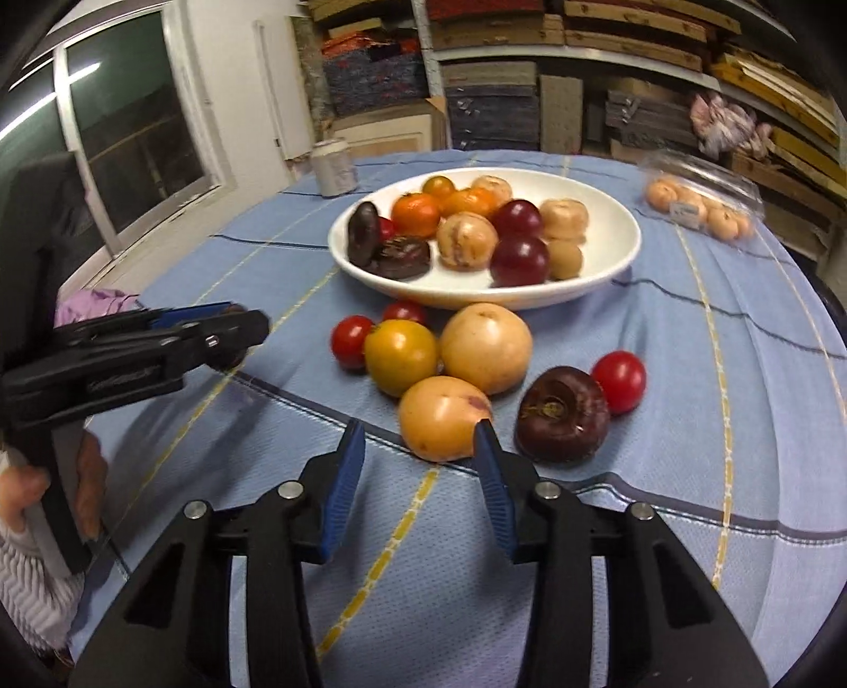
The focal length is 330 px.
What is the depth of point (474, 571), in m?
0.10
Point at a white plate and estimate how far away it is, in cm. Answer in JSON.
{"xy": [613, 237], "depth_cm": 21.9}
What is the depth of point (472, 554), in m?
0.11
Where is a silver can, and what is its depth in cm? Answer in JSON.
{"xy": [333, 165], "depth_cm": 41.8}
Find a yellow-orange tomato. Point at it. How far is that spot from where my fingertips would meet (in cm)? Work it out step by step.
Where the fingertips would meet: pixel (421, 438), depth ~ 12.9 cm
Yellow-orange tomato: pixel (416, 213), depth ~ 25.3 cm
Ahead = object depth - fingertip depth = 25.3 - 12.9 = 12.4 cm
Right of the fingertips ~ -0.3 cm
Down from the fingertips ~ -14.8 cm
Distance = sqrt(ahead**2 + right**2 + down**2) = sqrt(12.4**2 + (-0.3)**2 + (-14.8)**2) = 19.3 cm
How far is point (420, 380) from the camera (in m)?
0.15
